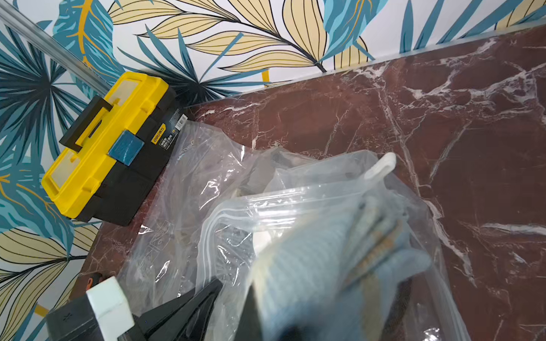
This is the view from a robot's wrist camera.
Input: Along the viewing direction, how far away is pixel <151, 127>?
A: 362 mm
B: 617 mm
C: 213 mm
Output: B
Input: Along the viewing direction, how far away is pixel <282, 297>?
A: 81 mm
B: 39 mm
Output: A
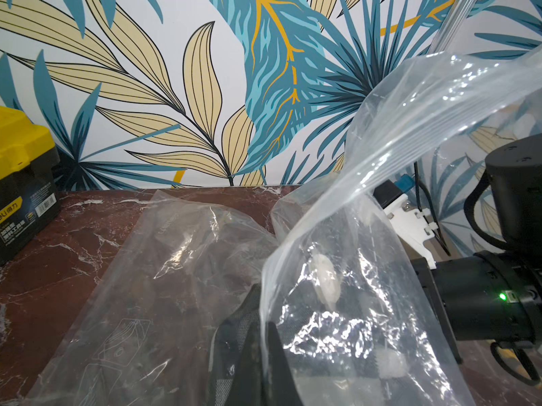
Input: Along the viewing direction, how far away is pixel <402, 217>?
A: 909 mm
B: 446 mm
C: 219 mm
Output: C
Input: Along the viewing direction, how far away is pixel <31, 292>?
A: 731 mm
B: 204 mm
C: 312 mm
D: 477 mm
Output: C
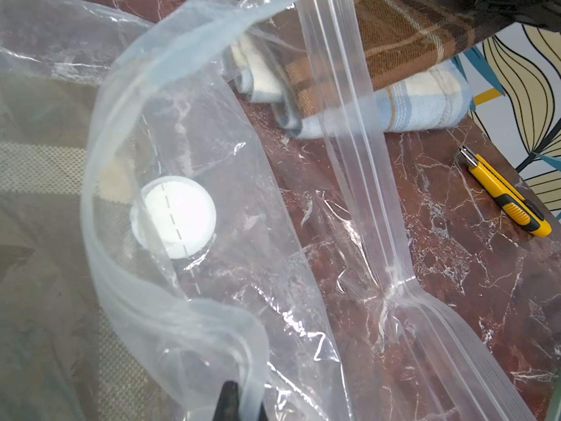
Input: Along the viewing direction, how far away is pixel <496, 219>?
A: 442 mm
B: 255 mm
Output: A
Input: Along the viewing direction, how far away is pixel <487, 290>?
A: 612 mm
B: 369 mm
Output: B
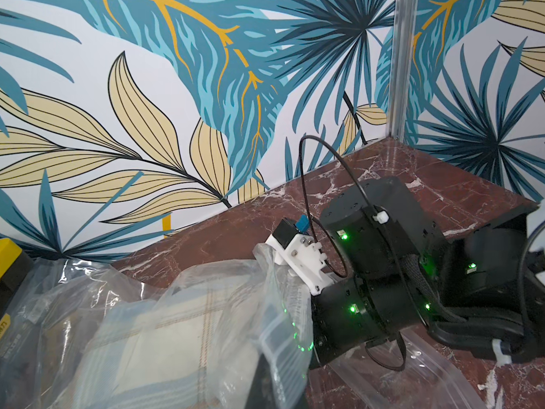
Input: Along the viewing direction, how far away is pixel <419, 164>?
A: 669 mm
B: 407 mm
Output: A
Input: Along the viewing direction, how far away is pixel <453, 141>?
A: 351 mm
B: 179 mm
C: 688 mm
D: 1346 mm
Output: C
